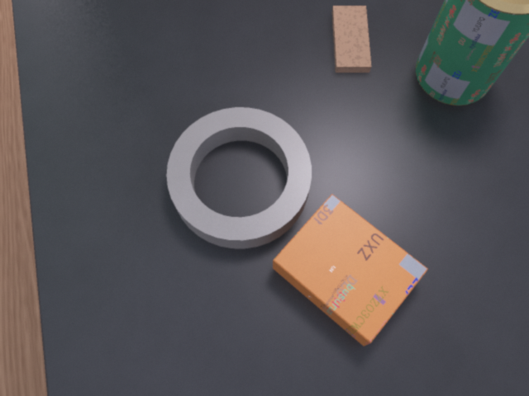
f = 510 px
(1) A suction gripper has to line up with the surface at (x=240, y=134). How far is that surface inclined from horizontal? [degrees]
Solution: 90 degrees
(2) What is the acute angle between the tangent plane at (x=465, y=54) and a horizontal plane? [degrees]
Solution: 90 degrees
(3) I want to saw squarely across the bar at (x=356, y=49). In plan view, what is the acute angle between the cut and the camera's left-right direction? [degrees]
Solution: 1 degree
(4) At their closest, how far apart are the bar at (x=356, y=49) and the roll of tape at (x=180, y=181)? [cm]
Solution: 7.7 centimetres
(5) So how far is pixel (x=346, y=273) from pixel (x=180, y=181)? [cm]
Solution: 14.2 centimetres
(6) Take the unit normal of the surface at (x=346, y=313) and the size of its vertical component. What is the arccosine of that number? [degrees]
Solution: 0 degrees
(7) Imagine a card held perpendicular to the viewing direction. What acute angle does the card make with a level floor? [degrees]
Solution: 20 degrees
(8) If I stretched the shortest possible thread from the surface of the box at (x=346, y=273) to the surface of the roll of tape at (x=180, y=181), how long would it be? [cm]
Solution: 1.1 centimetres
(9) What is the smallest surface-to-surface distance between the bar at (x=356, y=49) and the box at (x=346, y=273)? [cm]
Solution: 12.6 centimetres
